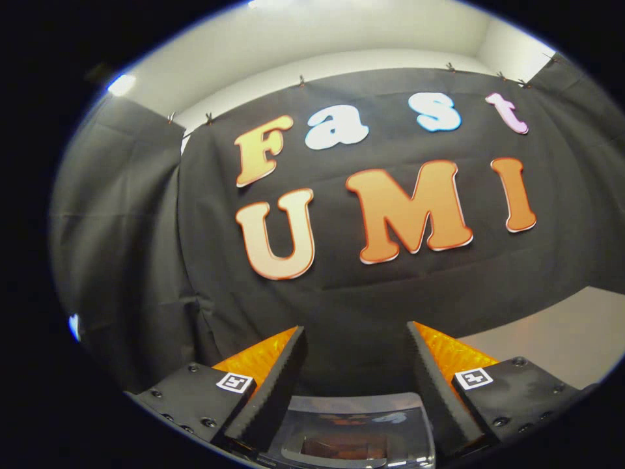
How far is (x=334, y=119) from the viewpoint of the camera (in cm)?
66.0

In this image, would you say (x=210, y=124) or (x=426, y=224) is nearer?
(x=426, y=224)

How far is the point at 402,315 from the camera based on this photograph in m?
0.57

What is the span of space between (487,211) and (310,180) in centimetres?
59.7

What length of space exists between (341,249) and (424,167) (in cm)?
39.5

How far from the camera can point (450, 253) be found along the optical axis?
0.53 metres

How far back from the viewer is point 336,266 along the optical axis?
24.83 inches

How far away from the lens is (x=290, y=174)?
0.69 m

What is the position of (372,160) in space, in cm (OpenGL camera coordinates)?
(18.1, 27.1, -60.8)

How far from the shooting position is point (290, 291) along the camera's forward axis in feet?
2.22

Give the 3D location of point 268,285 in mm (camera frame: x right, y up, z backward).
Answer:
(-159, -200, -704)

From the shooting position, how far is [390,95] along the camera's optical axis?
603 millimetres

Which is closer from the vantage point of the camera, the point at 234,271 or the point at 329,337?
the point at 329,337

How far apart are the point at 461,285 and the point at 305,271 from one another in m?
0.50

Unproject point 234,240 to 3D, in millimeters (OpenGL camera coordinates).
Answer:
(-299, -25, -753)

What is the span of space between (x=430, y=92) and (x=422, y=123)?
23.5 centimetres

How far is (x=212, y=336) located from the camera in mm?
688

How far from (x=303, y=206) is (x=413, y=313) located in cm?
52.4

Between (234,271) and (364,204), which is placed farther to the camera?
(234,271)

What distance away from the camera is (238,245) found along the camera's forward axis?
746mm

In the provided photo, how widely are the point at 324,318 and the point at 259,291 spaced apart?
0.25 metres
